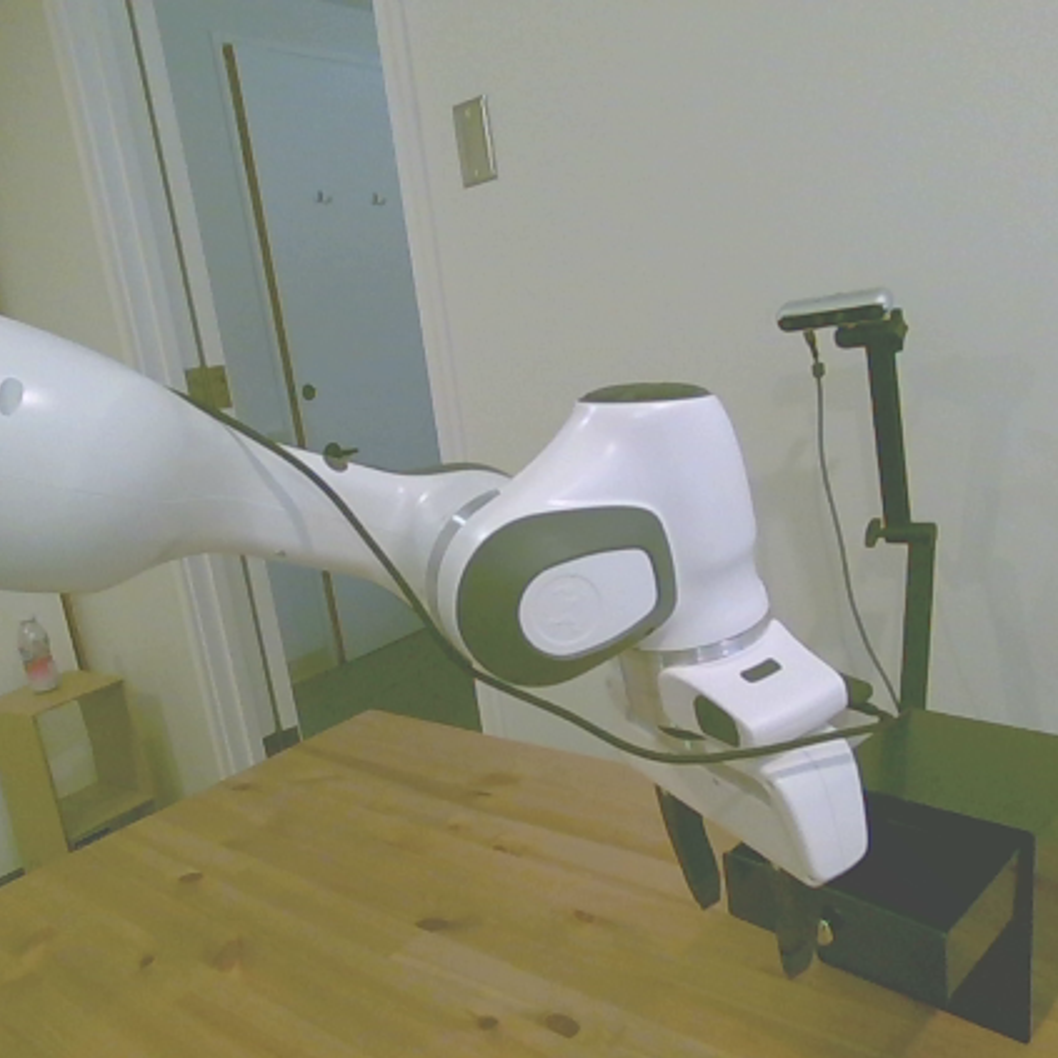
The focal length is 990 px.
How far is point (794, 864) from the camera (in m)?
0.507
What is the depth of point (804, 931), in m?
0.561
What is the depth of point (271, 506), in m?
0.512
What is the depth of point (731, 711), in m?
0.484
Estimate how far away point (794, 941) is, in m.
0.560
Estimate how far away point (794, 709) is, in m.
0.479
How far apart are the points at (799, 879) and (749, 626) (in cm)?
14.4
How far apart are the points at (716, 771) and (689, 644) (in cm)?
8.6
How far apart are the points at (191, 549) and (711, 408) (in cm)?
26.2
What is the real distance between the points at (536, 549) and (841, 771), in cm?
19.0
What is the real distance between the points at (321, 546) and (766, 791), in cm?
26.8
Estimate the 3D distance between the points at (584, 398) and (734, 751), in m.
0.193
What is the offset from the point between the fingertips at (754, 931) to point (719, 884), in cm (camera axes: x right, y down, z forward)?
-1.5, -2.0, 3.3
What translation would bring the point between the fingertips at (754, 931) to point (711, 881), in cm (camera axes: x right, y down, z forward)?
-2.1, -2.3, 3.0
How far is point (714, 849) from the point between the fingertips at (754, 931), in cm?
5.6
